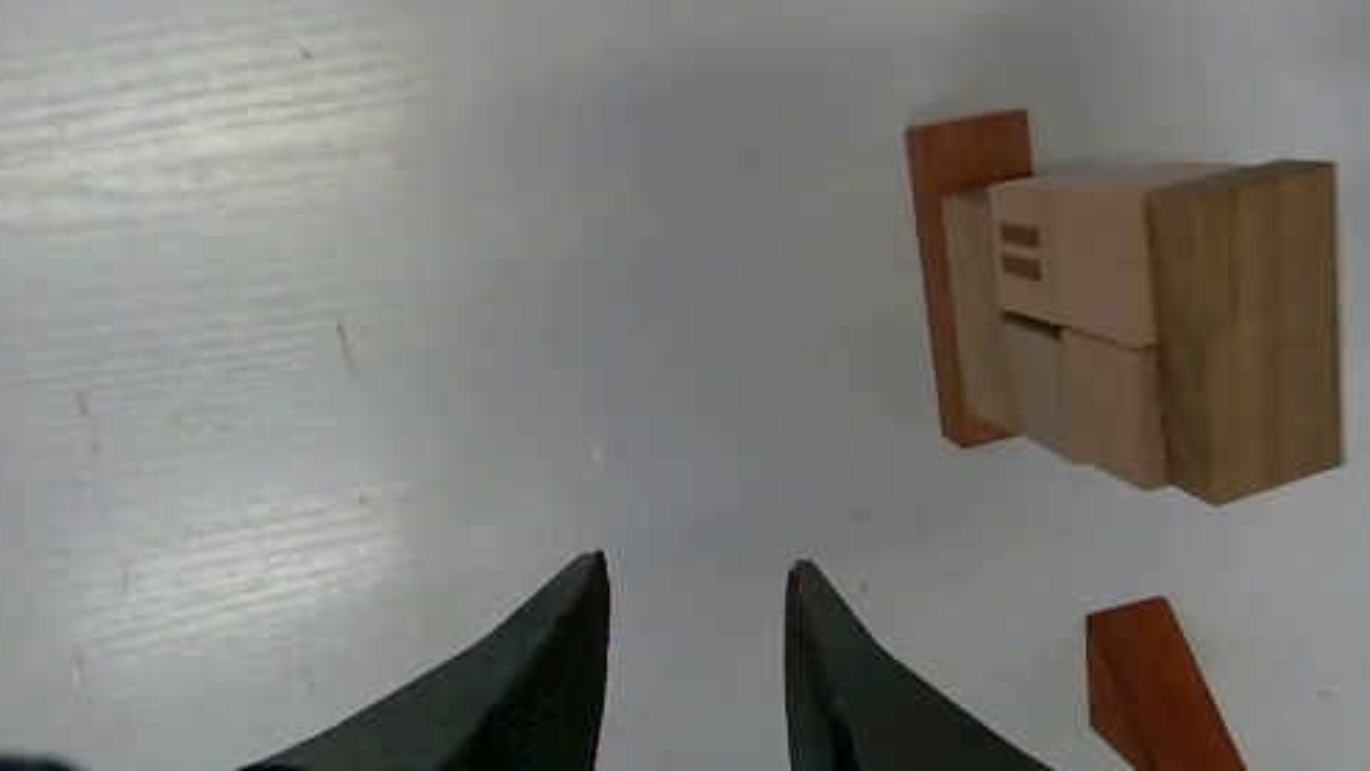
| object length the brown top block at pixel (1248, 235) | 6 cm |
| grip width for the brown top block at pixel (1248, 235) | 3 cm |
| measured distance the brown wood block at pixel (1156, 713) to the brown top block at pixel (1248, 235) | 19 cm |
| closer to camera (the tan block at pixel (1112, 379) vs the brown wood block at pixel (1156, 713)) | the tan block |
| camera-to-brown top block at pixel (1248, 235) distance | 19 cm |
